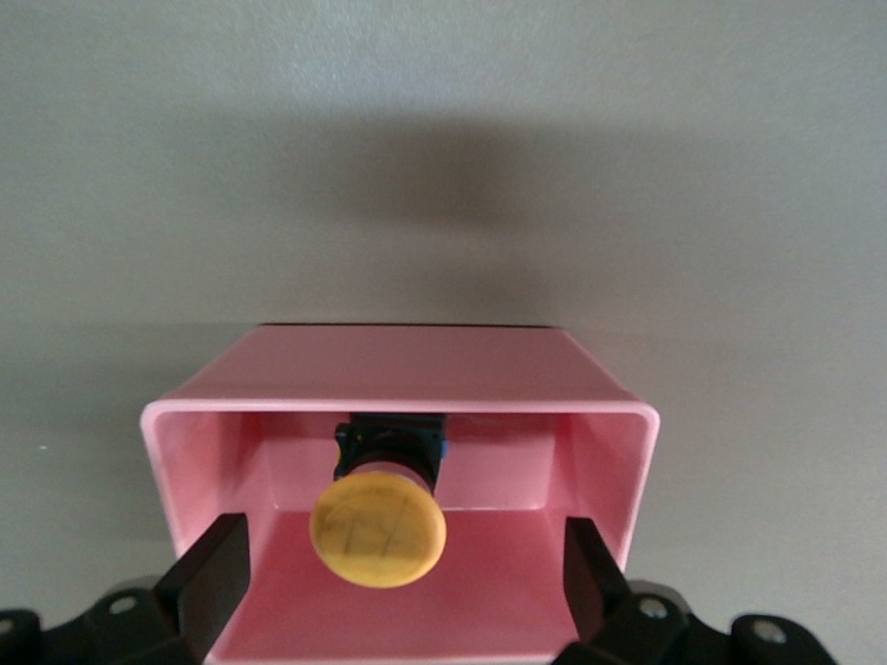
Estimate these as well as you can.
What's the horizontal offset of the pink bin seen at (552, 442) from the tool tip in this view? A rough figure will do.

Right 0.06 metres

Determine if the end effector, advanced 0.031 metres along its pointing direction, would still be short of the pink bin. (yes/no)

Yes

How far away is the yellow button from the hand's fingertips? A rough figure will do.

Approx. 0.02 metres

